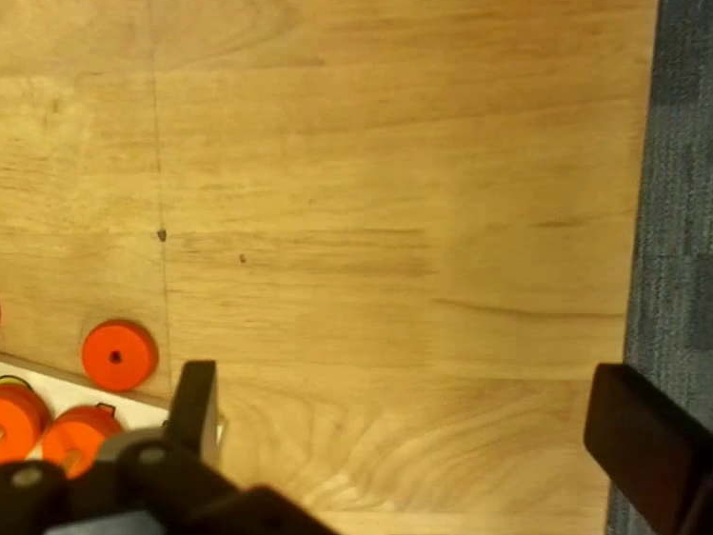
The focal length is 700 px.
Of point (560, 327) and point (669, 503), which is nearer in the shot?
point (669, 503)

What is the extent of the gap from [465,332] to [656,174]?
1011 millimetres

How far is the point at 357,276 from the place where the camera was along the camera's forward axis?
1.154ft

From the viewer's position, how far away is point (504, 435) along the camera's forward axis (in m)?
0.370

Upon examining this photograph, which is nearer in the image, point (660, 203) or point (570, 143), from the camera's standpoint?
point (570, 143)

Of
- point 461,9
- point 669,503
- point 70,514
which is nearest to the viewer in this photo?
point 70,514

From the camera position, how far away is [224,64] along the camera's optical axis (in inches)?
12.98

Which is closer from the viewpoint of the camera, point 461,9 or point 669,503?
point 669,503

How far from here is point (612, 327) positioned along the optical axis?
0.361 meters

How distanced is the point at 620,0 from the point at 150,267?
25.1cm

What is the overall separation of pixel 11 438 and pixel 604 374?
294 millimetres

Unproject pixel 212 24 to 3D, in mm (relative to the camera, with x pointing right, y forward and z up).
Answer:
(-68, 326, 114)

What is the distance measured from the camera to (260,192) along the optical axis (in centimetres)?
34.2

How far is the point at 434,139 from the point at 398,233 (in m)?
0.048

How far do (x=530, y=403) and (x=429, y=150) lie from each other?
0.139 meters

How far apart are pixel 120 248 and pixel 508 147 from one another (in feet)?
0.644

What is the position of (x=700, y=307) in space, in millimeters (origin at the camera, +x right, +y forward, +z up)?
(591, 1291, -72)

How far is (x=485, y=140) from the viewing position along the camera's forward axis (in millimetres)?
341

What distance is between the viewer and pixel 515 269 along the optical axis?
353 millimetres

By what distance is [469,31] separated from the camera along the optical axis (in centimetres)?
33.1

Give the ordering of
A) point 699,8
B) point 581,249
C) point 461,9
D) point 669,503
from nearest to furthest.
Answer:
point 669,503 < point 461,9 < point 581,249 < point 699,8

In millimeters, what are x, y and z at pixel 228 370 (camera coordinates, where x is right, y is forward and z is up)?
(-67, 360, -54)

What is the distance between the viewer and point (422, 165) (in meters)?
0.342
